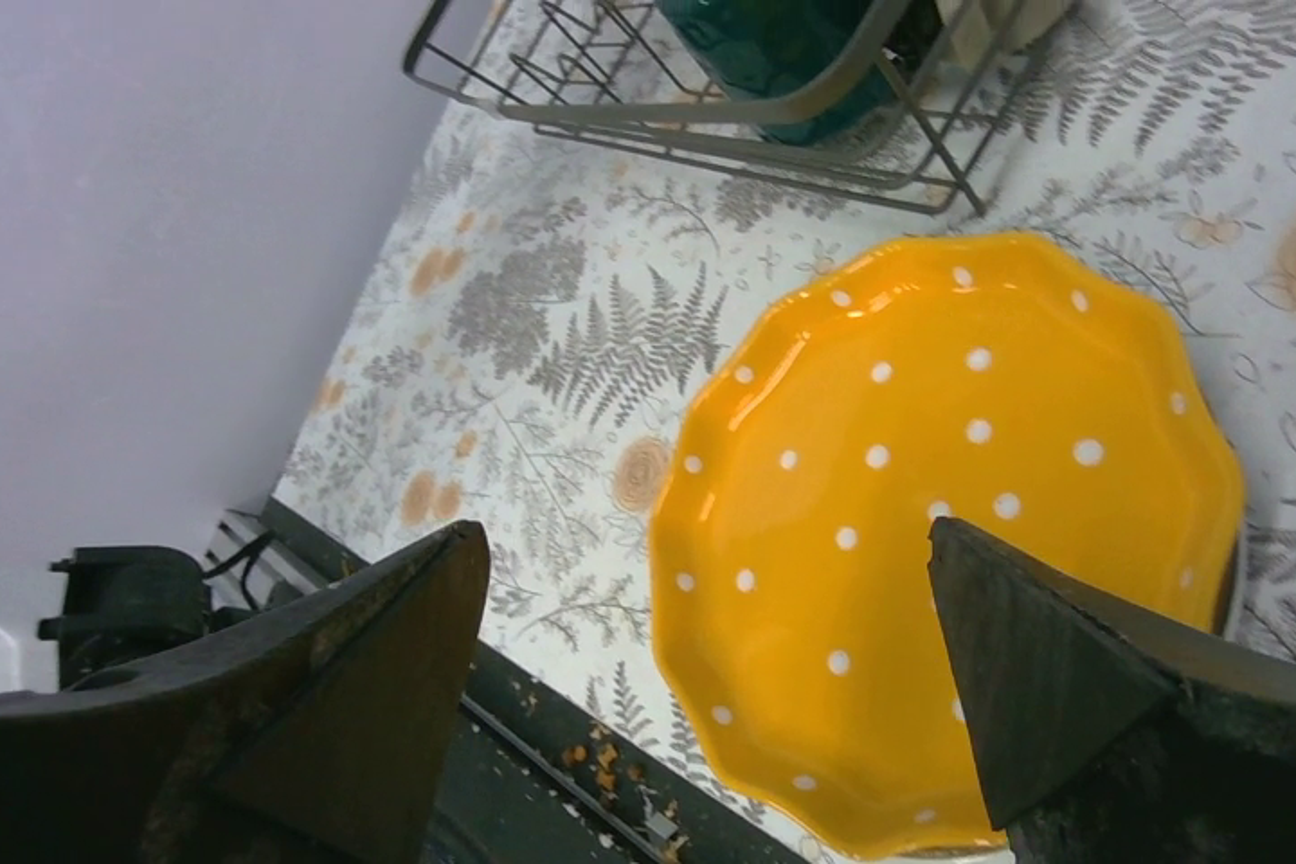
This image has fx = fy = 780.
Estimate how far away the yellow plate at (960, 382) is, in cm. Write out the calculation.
True span ≈ 19.1 cm
Edge pixels: (707, 759), (1152, 302)
Span in the image = sqrt((1152 - 707)^2 + (759 - 302)^2) = 638 px
Depth = focal length * true span / span in the image = 780 * 19.1 / 638 = 23.4 cm
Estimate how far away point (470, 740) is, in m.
0.406
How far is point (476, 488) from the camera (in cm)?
48.7
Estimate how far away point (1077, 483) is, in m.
0.220
